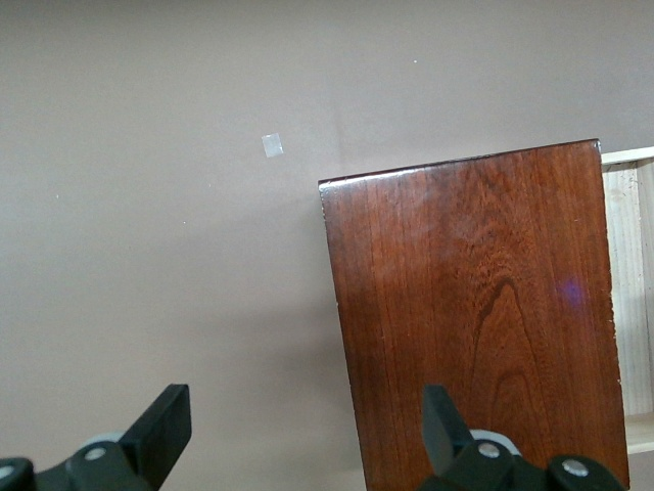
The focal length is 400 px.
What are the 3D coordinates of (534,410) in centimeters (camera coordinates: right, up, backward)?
(19.6, -15.4, -37.6)

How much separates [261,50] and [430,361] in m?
0.455

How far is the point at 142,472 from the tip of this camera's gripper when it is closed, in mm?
66

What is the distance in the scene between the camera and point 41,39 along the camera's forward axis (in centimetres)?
53.7

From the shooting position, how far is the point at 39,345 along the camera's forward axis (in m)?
0.578

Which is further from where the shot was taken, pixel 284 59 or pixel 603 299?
pixel 284 59

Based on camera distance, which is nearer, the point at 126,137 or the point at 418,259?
the point at 418,259

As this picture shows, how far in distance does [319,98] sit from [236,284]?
0.287 m

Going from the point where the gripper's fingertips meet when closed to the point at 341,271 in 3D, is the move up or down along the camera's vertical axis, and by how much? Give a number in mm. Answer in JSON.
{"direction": "up", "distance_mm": 43}

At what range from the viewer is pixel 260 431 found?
1.943 feet

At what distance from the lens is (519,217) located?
0.358 m

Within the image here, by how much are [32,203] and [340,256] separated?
48.2 cm

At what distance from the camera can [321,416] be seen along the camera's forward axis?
591 millimetres

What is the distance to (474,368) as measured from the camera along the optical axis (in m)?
0.371

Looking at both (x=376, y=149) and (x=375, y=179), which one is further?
(x=376, y=149)

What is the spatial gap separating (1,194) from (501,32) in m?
0.736

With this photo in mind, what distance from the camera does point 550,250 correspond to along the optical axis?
1.185 ft

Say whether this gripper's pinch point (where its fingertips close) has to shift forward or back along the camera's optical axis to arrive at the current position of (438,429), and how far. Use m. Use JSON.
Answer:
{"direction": "back", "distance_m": 0.040}

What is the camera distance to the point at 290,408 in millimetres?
589

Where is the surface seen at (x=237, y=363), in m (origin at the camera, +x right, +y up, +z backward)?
(-0.136, -0.167, -0.582)

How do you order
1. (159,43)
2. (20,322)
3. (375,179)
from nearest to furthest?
(375,179), (159,43), (20,322)

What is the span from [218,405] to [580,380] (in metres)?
0.471

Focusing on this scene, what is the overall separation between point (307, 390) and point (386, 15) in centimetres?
54.2

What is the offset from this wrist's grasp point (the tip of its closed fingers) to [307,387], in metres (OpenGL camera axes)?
(-0.024, -0.141, -0.422)

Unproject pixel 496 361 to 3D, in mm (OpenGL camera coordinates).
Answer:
(156, -105, -371)

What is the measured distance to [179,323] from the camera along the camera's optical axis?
57.6cm

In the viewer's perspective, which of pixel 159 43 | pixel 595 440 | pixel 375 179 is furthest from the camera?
pixel 159 43
